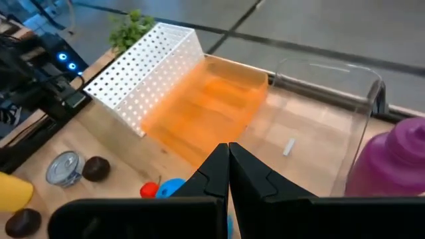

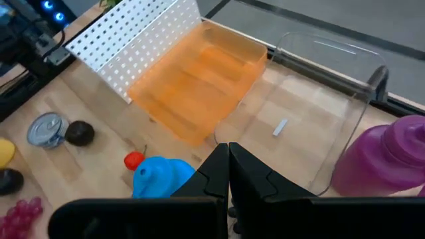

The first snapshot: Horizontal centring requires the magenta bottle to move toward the left.
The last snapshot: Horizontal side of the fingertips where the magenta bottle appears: right
